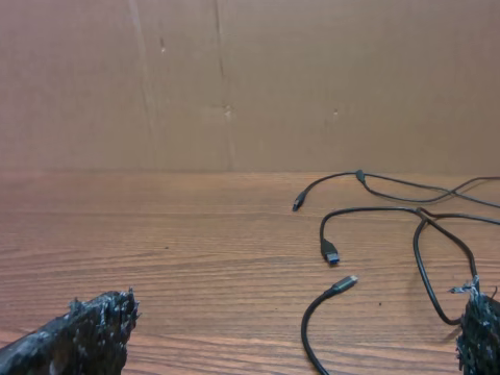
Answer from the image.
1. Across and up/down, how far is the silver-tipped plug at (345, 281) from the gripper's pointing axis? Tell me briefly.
Shift 46mm to the right and 171mm down.
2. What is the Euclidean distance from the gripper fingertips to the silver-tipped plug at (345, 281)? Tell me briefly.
The silver-tipped plug at (345, 281) lies roughly 278mm from the fingertips.
